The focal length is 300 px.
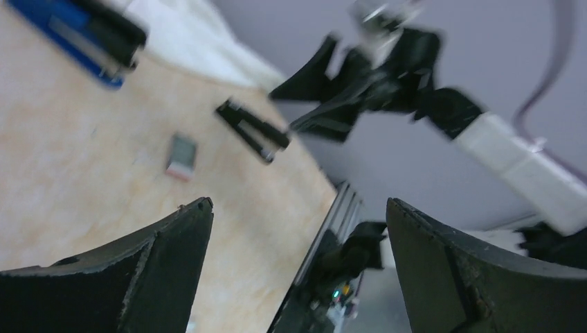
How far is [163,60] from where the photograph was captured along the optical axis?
1.706 feet

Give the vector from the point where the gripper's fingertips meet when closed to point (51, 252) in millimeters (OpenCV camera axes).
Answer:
(-244, 66, 143)

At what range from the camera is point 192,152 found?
47.6 centimetres

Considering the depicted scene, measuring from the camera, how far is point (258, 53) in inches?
30.85

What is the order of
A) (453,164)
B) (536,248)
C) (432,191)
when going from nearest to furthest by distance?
(536,248)
(453,164)
(432,191)

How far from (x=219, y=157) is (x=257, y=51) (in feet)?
1.268

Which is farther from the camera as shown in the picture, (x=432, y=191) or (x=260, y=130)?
(x=432, y=191)

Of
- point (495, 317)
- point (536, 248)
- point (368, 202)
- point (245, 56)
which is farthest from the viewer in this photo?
point (368, 202)

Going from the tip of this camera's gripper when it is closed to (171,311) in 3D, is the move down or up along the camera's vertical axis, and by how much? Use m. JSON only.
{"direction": "down", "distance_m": 0.030}

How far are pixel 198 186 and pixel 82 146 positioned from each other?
6.22 inches

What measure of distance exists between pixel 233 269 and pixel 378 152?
1.625ft

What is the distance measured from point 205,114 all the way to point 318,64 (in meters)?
0.246

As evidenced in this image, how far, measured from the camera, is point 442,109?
0.388 metres

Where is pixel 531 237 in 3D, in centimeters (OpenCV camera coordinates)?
(32.3, 9.8, 40.9)

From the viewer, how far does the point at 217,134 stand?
1.791ft

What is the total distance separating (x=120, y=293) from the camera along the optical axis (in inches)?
2.85

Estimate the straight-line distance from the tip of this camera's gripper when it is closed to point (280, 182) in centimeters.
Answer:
47.2

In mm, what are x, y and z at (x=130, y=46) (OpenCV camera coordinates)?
(-227, -162, 401)

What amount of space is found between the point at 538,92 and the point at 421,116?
0.387 metres

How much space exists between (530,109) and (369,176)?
38.5 cm

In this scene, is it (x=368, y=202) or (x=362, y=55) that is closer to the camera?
(x=362, y=55)

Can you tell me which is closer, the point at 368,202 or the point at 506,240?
the point at 506,240

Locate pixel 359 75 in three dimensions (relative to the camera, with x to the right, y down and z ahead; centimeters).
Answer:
(7.4, -11.0, 36.0)

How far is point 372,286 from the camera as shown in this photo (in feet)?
2.294

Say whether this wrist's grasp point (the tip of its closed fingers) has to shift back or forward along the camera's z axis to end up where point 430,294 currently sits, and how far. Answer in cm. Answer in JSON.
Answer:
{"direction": "back", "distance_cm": 5.0}

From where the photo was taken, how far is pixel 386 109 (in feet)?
1.378

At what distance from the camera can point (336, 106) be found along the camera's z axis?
352mm
